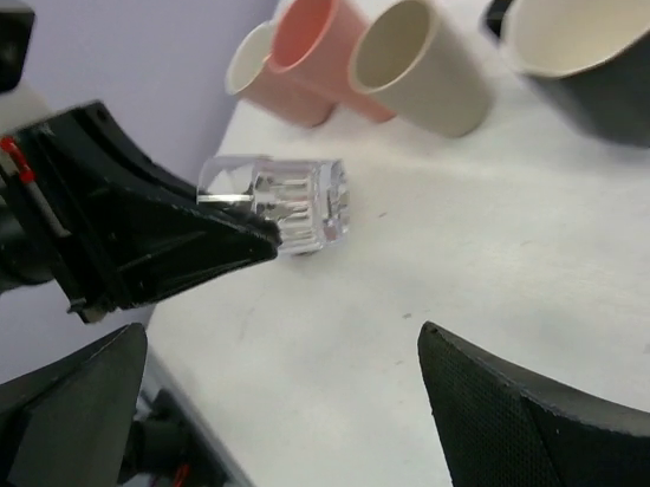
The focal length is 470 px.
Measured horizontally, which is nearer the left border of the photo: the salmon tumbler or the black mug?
the salmon tumbler

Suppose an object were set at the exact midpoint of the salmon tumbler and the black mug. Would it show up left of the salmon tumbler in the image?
no

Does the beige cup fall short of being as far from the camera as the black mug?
no

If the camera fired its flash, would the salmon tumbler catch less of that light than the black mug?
yes

